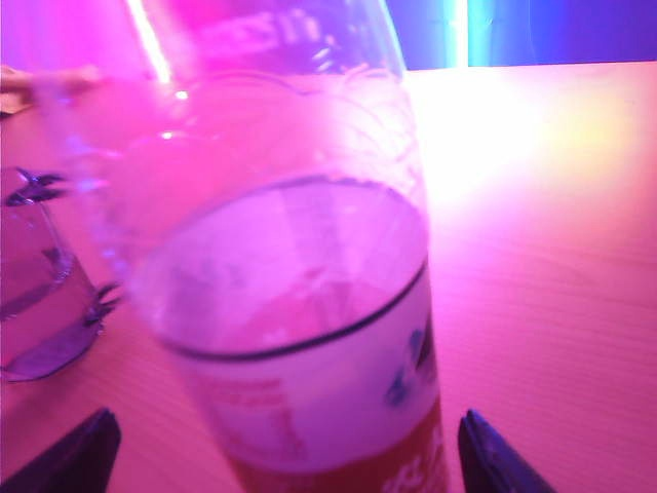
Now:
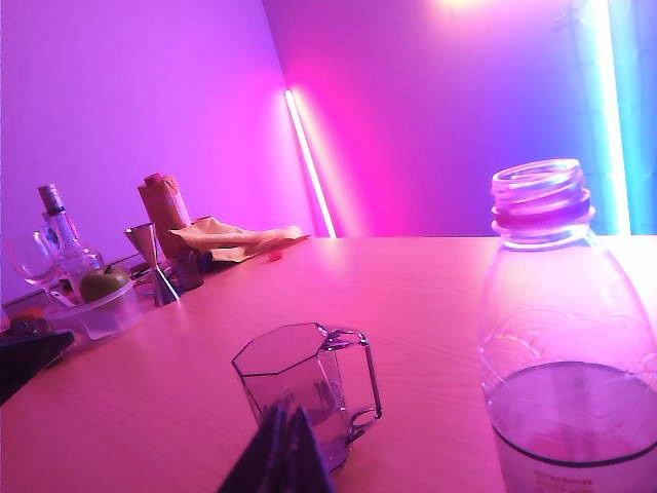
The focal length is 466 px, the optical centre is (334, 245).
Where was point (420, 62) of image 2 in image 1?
out of view
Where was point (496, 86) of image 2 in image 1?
out of view
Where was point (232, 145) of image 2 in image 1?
out of view
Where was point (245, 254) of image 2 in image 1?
[23, 102]
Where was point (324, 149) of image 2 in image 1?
out of view
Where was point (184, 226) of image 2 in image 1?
out of view
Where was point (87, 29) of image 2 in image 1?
out of view
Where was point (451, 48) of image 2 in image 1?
out of view
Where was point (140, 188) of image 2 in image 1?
out of view
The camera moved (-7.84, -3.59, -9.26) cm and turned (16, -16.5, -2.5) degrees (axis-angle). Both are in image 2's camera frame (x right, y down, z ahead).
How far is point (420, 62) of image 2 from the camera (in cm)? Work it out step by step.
In image 1: out of view, so can't triangulate
Depth ≈ 205.0 cm
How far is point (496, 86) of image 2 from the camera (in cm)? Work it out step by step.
In image 1: out of view, so can't triangulate
Depth ≈ 188.1 cm
